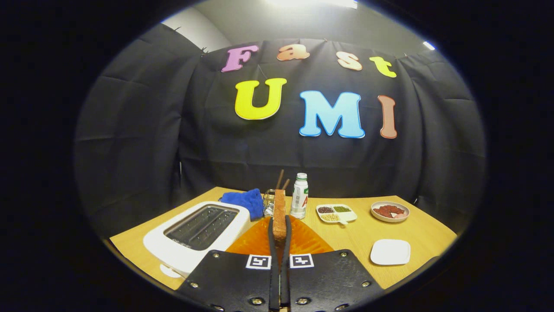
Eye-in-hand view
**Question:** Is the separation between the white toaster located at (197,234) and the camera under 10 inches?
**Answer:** yes

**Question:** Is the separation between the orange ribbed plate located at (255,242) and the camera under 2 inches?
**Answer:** no

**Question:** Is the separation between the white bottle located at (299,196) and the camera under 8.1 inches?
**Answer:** no

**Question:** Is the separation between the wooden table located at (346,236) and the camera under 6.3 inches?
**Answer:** no

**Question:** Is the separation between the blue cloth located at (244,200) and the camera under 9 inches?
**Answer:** no

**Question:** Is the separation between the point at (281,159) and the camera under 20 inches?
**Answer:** no

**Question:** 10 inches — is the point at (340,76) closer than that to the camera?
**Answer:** no

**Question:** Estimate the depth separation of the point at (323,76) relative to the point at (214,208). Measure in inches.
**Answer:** about 16 inches

